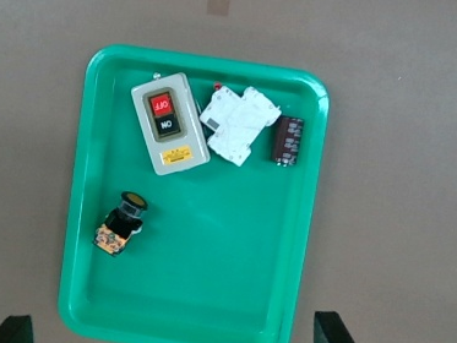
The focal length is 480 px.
teleop check: sideways distance from claw to the green tray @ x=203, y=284 (cm)?
0.7 right
How far is the green tray from me, looking through this camera (cm)?
55.0
